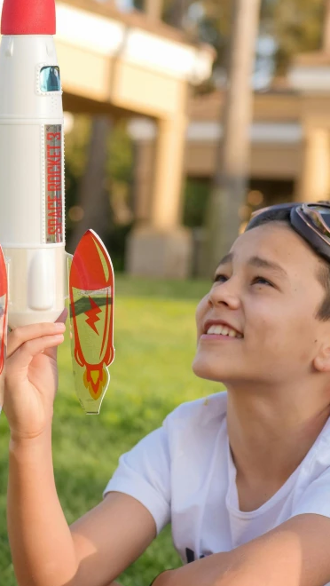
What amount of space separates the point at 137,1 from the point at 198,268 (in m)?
19.6

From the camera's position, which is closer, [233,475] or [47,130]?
[47,130]

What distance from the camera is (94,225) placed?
17.0 metres

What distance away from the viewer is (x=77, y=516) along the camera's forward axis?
133 inches

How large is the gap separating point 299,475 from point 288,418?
127 mm

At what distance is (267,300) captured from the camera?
1.96 m

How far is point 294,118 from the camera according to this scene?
19552 millimetres

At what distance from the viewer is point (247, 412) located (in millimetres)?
2028

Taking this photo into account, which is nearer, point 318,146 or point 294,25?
point 318,146

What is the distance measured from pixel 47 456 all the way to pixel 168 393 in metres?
3.43

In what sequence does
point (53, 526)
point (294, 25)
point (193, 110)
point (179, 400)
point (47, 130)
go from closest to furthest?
1. point (47, 130)
2. point (53, 526)
3. point (179, 400)
4. point (193, 110)
5. point (294, 25)

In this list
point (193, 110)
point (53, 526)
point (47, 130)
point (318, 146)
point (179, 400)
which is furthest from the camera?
point (193, 110)

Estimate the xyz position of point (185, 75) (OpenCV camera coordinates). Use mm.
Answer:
(299, -3119, 14657)

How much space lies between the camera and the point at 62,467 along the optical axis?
3908 millimetres

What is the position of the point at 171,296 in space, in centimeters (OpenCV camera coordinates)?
(7, 4, 1049)

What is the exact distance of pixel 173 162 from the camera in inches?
582

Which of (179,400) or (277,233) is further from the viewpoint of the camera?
(179,400)

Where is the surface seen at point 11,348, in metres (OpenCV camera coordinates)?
(-0.25, 0.09, 1.65)

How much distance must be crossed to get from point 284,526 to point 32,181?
2.47 feet

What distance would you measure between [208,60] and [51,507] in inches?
544

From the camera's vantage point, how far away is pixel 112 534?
2053 mm

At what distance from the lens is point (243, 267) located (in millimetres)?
2012

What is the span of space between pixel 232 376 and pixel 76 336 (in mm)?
354
